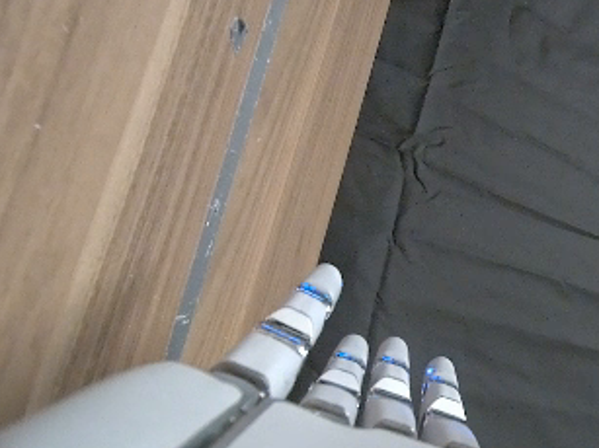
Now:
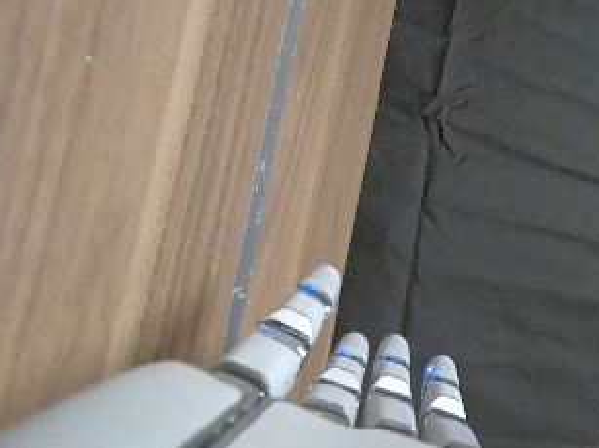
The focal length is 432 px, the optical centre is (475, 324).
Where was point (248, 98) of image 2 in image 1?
[203, 146]
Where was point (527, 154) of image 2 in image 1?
[498, 195]
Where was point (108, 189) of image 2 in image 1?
[47, 234]
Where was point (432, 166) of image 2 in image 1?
[404, 199]
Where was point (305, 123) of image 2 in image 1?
[266, 163]
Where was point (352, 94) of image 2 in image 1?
[322, 133]
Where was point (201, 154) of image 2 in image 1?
[149, 198]
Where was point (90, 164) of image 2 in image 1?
[31, 214]
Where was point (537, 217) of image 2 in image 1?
[504, 254]
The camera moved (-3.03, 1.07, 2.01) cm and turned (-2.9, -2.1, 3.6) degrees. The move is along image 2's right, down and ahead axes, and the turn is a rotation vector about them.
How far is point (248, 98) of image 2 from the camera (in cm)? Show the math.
In image 1: (203, 146)
Lens distortion: small, but non-square pixels can throw off triangulation
Estimated depth ≈ 20.1 cm
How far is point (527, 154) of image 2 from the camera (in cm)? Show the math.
In image 1: (498, 195)
Lens distortion: small, but non-square pixels can throw off triangulation
Estimated depth ≈ 63.3 cm
